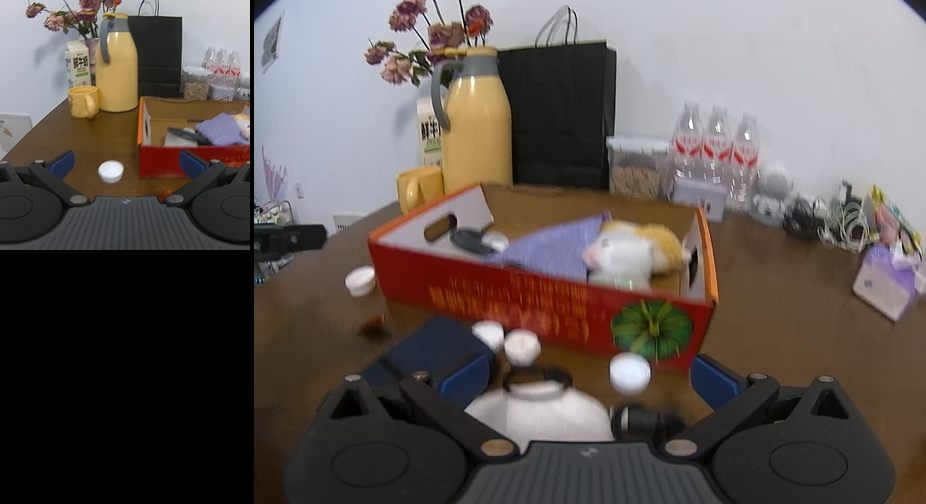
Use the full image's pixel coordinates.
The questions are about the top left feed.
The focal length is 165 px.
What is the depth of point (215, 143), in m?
0.272
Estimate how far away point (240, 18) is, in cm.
56.5
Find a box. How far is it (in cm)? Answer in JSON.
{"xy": [224, 154], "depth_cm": 22.6}
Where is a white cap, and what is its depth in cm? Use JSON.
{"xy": [111, 172], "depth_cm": 26.2}
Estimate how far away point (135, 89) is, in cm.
54.1
